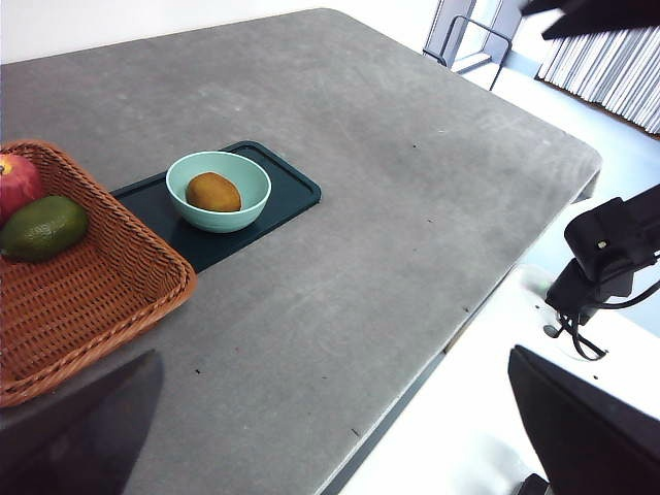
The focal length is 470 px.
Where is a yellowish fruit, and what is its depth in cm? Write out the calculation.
Pixel: (213, 192)
Opposite edges: (186, 192), (238, 192)
Apparent span = 238 - 186 = 52 px
True span ≈ 6.2 cm
Distance from the camera = focal length · true span / apparent span = 470 · 6.2 / 52 = 56.0 cm
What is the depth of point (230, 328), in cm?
48.5
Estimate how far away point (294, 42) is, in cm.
101.6
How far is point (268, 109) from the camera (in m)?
0.805
